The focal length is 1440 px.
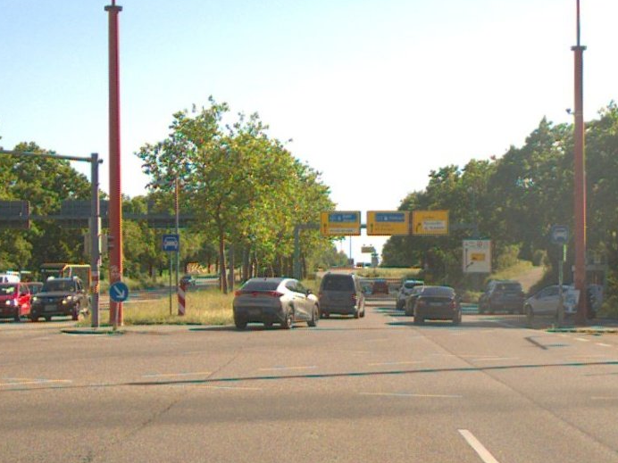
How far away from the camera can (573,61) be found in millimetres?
55149

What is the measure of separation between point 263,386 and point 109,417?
497 centimetres

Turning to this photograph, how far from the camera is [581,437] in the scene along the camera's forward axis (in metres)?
14.6

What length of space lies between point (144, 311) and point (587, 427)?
35785mm

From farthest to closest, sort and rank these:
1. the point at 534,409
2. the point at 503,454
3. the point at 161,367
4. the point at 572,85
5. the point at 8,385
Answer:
the point at 572,85
the point at 161,367
the point at 8,385
the point at 534,409
the point at 503,454

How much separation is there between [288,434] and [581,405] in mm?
5227

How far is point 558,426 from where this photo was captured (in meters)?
15.6

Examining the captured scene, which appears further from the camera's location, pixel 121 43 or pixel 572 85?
pixel 572 85

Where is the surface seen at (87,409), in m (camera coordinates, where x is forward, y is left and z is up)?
(17.42, 2.68, -2.05)

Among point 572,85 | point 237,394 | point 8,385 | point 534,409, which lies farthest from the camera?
point 572,85

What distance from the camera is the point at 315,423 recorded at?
15.9 metres

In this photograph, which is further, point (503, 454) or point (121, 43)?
point (121, 43)

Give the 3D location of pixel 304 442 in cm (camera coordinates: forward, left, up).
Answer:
(1414, 5, -197)

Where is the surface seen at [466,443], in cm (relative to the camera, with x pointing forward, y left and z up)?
(1390, -153, -197)

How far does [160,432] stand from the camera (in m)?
15.0

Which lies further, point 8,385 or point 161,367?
point 161,367

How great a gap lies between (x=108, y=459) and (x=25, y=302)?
46124mm

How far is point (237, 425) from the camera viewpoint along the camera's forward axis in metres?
15.5

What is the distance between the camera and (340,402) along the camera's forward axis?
18.5 m

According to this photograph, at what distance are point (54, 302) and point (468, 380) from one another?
3416cm

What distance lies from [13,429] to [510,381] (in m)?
9.60

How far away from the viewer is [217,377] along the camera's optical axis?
907 inches

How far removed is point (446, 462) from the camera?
12.7m
